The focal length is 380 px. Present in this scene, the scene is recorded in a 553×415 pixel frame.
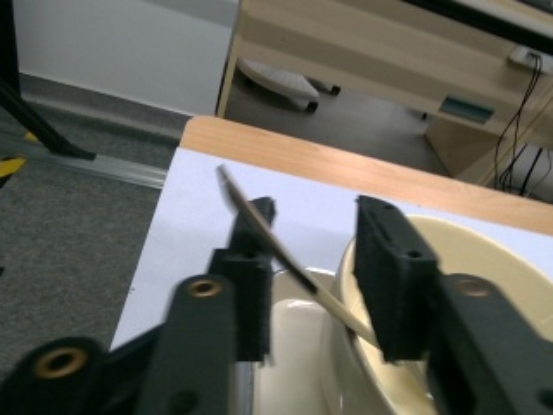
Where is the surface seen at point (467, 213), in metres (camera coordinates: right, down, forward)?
(0.190, 0.006, 0.371)

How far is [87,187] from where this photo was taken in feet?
3.489

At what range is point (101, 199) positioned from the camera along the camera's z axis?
1.049 m

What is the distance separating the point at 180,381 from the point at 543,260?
35.3cm

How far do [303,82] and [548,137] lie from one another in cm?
105.1

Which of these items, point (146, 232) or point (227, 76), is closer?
point (146, 232)

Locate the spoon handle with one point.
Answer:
(273,242)

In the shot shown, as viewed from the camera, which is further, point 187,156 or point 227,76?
point 227,76

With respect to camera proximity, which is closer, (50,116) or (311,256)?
(311,256)

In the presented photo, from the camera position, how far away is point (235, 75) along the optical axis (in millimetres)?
1876

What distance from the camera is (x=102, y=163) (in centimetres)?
114.0

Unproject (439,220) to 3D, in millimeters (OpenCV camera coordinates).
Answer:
(77, 6, 177)

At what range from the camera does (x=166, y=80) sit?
1.246 m

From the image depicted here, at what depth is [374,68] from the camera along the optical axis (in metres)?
1.275

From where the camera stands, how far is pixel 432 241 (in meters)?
0.178

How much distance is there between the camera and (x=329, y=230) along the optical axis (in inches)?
10.01

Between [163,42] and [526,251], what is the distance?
116.1cm

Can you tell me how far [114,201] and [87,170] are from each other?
0.151 metres

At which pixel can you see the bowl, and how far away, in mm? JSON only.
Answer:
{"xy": [517, 286], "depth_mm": 174}
